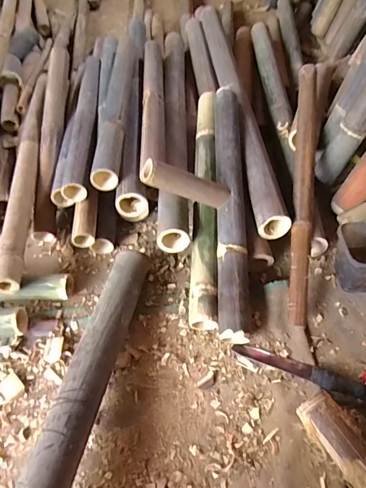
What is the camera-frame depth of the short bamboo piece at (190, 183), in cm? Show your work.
Edge pixels: (141, 168), (227, 200)
Actual span across the line of sight ≈ 19.9 cm
Apparent span = sqrt((227 - 141)^2 + (200 - 168)^2) = 92 px
Focal length ≈ 380 px
Depth = focal length * actual span / apparent span = 380 * 19.9 / 92 = 82.2 cm
